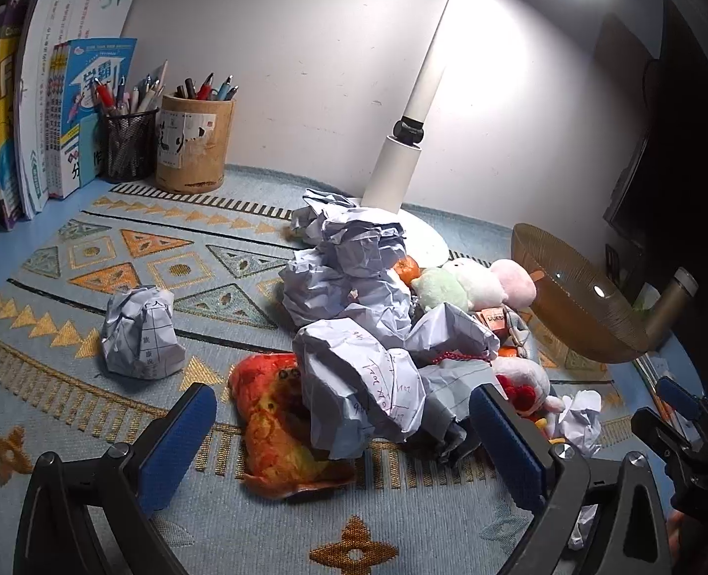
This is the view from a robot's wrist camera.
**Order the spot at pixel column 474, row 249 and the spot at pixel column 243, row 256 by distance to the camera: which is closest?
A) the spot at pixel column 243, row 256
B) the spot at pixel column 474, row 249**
A

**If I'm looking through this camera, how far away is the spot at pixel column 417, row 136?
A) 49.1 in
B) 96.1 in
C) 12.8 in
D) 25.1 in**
C

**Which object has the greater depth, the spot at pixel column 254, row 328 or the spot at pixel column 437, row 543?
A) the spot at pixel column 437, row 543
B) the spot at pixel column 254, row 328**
B

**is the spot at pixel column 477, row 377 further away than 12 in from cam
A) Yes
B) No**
B

